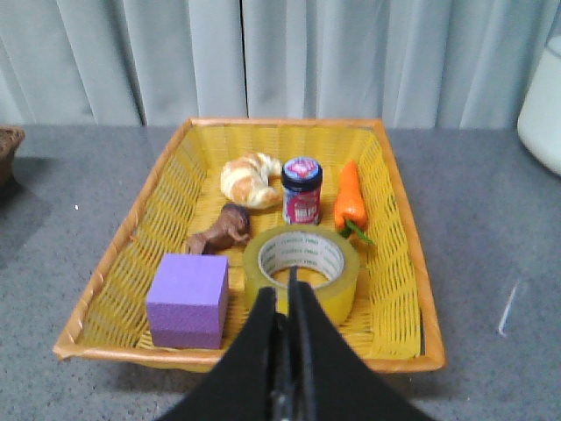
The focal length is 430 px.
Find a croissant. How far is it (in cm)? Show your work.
Pixel: (250, 180)
Opposite edges: (219, 181), (269, 181)
Apparent size = 269 - 219 = 50 px
Actual size: about 6.7 cm
Distance = focal length * actual size / apparent size = 430 * 6.7 / 50 = 57.6 cm
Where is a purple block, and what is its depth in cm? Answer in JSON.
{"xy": [188, 301], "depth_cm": 35.5}
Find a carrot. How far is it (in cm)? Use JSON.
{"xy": [350, 200], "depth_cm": 50.7}
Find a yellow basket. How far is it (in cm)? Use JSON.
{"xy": [399, 264], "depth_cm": 41.7}
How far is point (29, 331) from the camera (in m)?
0.421
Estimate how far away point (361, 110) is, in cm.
76.2
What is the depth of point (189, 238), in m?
0.478
